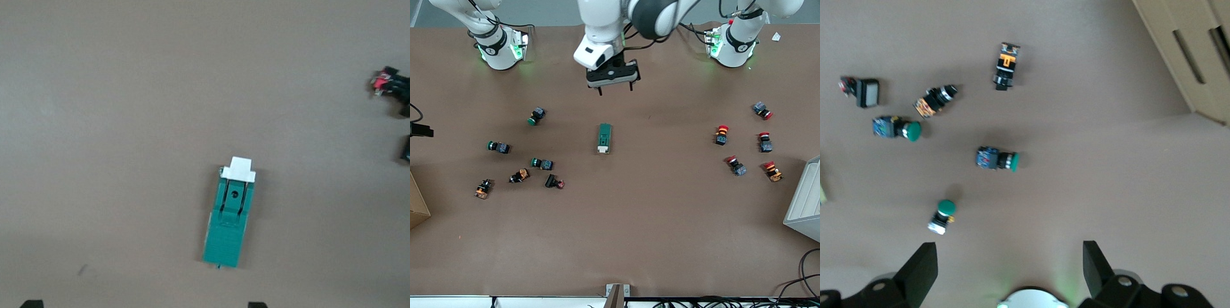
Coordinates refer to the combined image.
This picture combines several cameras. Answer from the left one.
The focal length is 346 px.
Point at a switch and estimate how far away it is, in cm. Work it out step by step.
Position in the image: (231, 214)
Opposite edges: (218, 266), (242, 157)
Size in the image = √((242 − 218)² + (266 − 157)²) = 112 px
True size ≈ 13.6 cm
Distance from the camera = focal length × true size / size in the image = 346 × 13.6 / 112 = 42.0 cm
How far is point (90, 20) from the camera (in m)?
0.468
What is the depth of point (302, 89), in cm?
43.9
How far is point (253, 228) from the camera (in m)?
0.448
